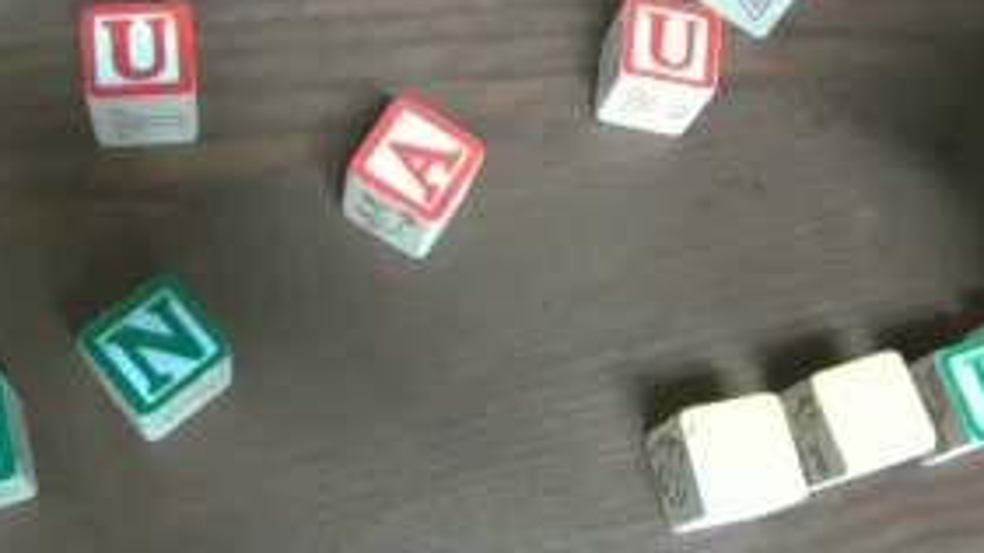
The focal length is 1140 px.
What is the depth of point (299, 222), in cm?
33.8
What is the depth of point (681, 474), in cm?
30.9
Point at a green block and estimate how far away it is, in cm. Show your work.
Position in the image: (155, 344)
Endpoints: (109, 393), (207, 320)
Size in pixels = sqrt((207 - 109)**2 + (393 - 320)**2) = 122 px
Real size ~ 3.0 cm
Depth = focal length * real size / size in pixels = 1140 * 3.0 / 122 = 28.0 cm
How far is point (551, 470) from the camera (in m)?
0.324
